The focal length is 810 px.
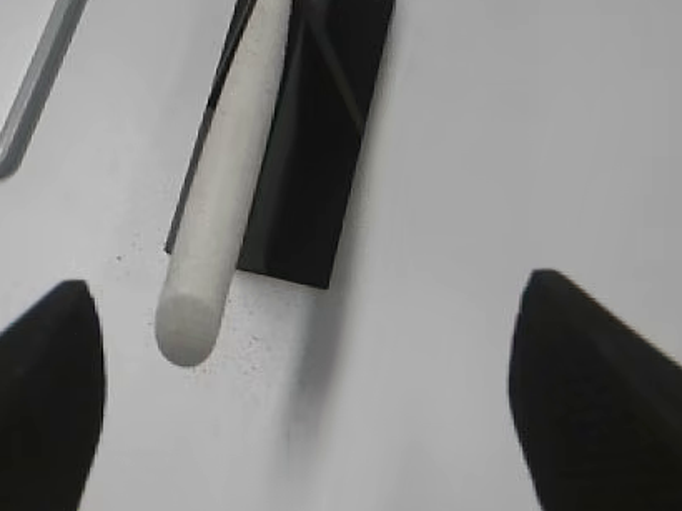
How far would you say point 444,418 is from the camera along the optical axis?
37.7cm

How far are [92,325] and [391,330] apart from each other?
0.275 meters

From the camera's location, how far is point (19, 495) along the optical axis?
0.093 m

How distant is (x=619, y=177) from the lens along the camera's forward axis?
1.310 feet

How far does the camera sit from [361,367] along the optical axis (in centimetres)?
37.9

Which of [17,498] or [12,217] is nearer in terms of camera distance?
[17,498]

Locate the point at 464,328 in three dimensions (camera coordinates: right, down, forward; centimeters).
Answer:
(5.7, 3.3, 38.4)

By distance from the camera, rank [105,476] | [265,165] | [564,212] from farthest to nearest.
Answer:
[564,212] → [105,476] → [265,165]

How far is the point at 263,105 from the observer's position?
0.825 ft

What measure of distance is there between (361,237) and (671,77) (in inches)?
6.96

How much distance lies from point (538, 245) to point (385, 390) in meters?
0.099

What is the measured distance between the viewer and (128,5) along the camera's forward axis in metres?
0.404

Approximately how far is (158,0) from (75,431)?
338mm

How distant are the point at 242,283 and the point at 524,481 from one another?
153mm

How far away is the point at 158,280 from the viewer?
1.249ft

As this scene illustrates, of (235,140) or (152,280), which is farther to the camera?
(152,280)

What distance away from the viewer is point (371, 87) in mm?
399

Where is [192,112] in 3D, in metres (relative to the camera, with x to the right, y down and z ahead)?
(-0.073, -0.070, 0.396)

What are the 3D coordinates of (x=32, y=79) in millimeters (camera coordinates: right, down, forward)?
(-150, -85, 387)

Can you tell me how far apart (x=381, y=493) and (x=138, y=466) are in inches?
4.19

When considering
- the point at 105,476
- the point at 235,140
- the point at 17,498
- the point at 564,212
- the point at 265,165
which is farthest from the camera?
the point at 564,212

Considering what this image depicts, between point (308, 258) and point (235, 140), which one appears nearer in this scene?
point (235, 140)

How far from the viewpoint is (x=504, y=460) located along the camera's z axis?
0.375 metres
